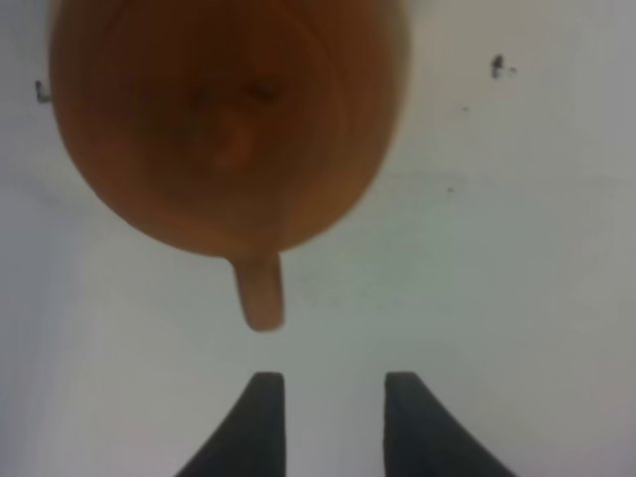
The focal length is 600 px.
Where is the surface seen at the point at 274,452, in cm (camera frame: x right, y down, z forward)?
(-0.8, 3.6, 10.4)

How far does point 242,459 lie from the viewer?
87 millimetres

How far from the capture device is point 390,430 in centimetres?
11.3

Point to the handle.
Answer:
(260, 294)

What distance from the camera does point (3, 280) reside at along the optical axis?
27.2 centimetres

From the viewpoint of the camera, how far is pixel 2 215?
257 millimetres

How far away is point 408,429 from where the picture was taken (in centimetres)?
9.8

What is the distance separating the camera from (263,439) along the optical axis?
0.307 feet

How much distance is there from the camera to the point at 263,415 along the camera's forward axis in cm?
10.0

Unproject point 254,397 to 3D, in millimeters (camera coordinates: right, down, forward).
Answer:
(-12, 28, 107)

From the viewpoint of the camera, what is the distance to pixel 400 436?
4.06 inches
